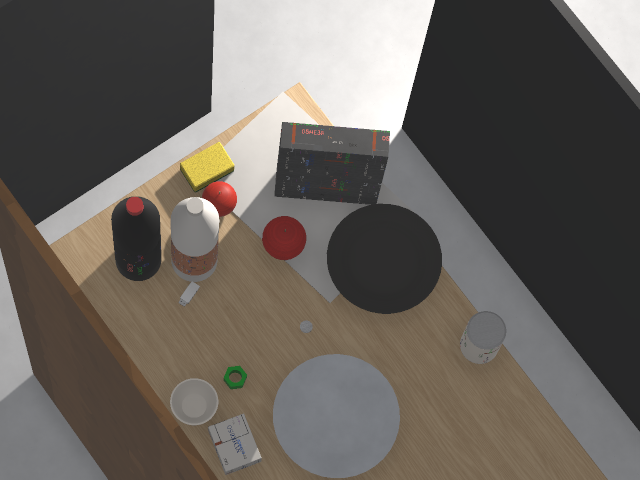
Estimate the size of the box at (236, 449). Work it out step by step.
Actual size ≈ 9.5 cm
Opposite edges: (225, 420), (243, 467)
Size in pixels = sqrt((243 - 225)^2 + (467 - 420)^2) = 50 px
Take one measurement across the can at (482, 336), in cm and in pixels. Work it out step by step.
Actual size ≈ 7.2 cm
Opposite edges: (465, 328), (500, 346)
Size in pixels = sqrt((500 - 465)^2 + (346 - 328)^2) = 39 px
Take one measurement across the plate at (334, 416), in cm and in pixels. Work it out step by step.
Actual size ≈ 23.5 cm
Opposite edges: (273, 416), (399, 416)
Size in pixels = 399 - 273 = 126 px
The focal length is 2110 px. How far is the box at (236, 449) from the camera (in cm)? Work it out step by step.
Depth = focal length * actual size / size in pixels = 2110 * 9.5 / 50 = 400.9 cm
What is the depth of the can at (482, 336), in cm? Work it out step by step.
Depth = focal length * actual size / size in pixels = 2110 * 7.2 / 39 = 389.5 cm
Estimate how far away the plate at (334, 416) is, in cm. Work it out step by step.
Depth = focal length * actual size / size in pixels = 2110 * 23.5 / 126 = 393.5 cm
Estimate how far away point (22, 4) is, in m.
3.800
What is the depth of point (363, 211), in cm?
405.0
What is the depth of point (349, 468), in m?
3.897
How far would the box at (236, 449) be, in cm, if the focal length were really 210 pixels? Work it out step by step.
Depth = focal length * actual size / size in pixels = 210 * 9.5 / 50 = 39.9 cm
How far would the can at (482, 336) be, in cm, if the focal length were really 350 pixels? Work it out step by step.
Depth = focal length * actual size / size in pixels = 350 * 7.2 / 39 = 64.6 cm
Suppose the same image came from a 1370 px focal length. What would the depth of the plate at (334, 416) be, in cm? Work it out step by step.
Depth = focal length * actual size / size in pixels = 1370 * 23.5 / 126 = 255.5 cm
